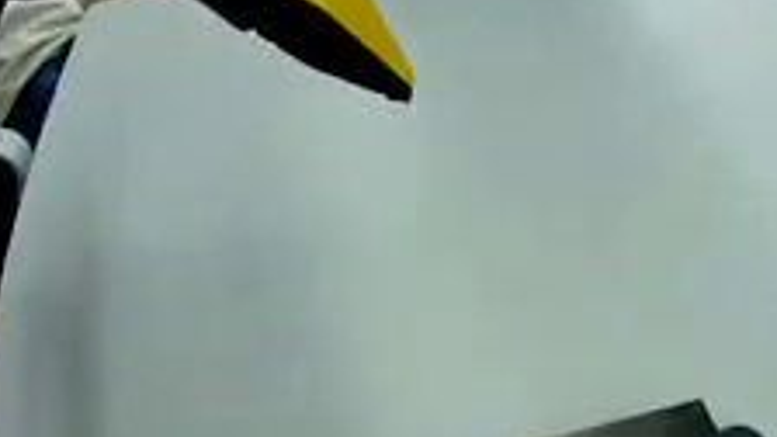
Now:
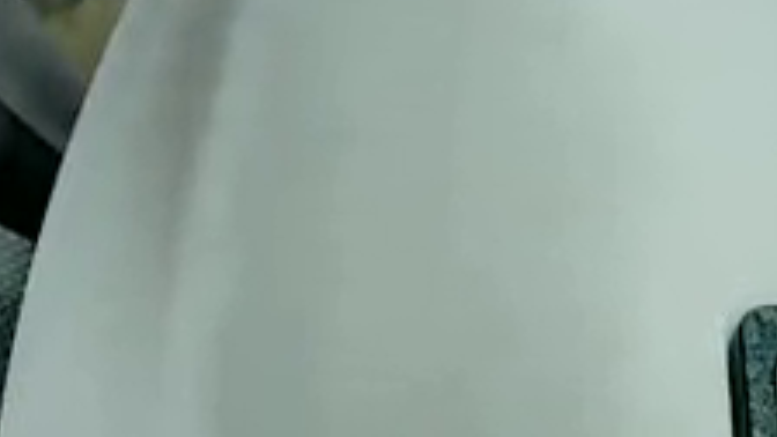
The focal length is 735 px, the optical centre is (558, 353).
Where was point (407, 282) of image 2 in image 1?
out of view
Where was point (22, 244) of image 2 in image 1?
out of view
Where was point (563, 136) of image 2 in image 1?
out of view
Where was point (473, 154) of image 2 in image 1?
out of view
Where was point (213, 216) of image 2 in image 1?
out of view
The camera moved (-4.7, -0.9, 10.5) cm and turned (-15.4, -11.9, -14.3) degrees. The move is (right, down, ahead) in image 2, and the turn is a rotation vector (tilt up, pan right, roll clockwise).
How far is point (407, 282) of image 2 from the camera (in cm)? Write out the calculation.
In image 1: out of view, so can't triangulate
Depth by eye ~ 16.0 cm
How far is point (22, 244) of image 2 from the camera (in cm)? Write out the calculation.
In image 1: out of view, so can't triangulate
Depth by eye ~ 17.3 cm
